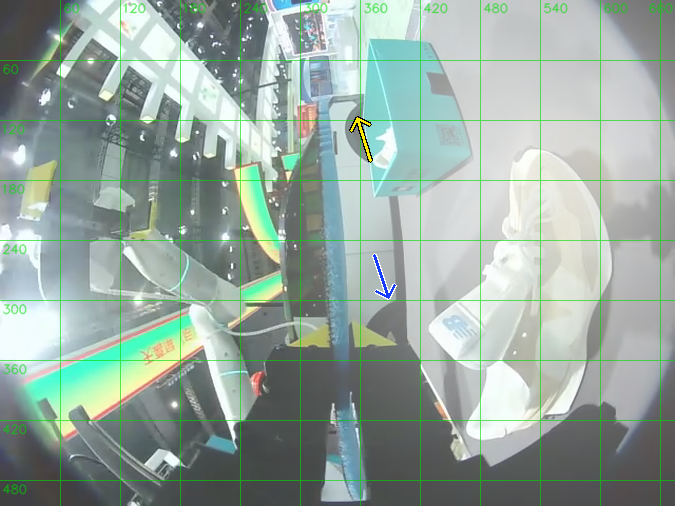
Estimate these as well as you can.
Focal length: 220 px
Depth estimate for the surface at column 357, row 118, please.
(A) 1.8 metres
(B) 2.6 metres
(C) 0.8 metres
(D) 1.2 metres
(B) 2.6 metres
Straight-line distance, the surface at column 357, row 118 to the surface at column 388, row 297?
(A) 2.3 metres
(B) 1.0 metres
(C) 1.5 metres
(A) 2.3 metres
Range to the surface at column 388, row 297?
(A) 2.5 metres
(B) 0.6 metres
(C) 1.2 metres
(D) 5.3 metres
(A) 2.5 metres
